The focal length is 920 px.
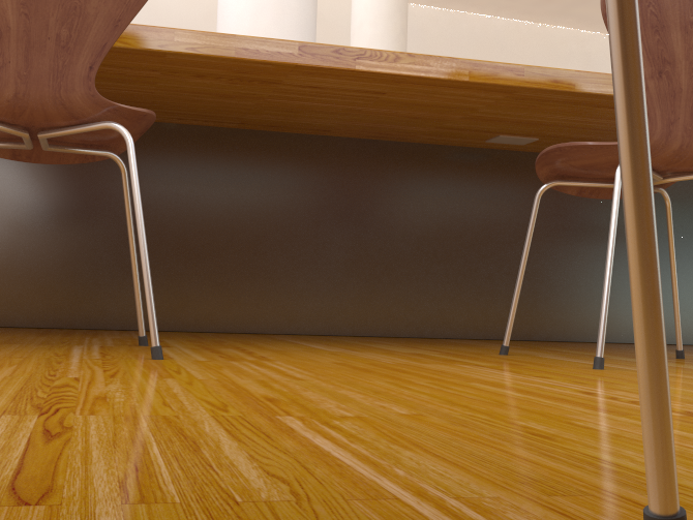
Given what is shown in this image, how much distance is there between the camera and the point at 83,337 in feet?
6.39

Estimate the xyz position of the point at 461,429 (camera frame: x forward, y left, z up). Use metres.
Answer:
(0.72, -0.09, -0.13)

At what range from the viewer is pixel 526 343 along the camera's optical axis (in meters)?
2.50

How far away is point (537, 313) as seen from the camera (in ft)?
8.90

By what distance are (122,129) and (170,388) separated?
58 cm

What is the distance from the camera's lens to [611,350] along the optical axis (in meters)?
2.24

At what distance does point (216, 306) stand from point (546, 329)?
0.97m

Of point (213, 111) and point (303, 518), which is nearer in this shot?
point (303, 518)

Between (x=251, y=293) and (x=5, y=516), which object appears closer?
(x=5, y=516)

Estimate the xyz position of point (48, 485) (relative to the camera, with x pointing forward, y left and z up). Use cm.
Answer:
(45, 15, -11)

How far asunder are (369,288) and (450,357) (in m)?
0.88

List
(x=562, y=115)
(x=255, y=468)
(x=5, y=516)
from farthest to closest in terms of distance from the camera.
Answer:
1. (x=562, y=115)
2. (x=255, y=468)
3. (x=5, y=516)

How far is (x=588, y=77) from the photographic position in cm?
197

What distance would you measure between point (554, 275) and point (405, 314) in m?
0.48

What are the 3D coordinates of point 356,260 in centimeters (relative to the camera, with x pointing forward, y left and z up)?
(257, -3, 0)

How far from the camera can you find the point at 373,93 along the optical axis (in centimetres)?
203

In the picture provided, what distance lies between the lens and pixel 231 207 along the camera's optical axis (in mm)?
2482

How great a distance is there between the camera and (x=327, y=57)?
1814 mm

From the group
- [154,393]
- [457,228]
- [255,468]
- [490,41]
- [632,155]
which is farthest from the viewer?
[490,41]

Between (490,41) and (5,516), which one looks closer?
(5,516)

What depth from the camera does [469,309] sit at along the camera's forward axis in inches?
105

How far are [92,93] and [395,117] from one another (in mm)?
1032

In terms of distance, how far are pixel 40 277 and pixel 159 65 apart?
79 centimetres
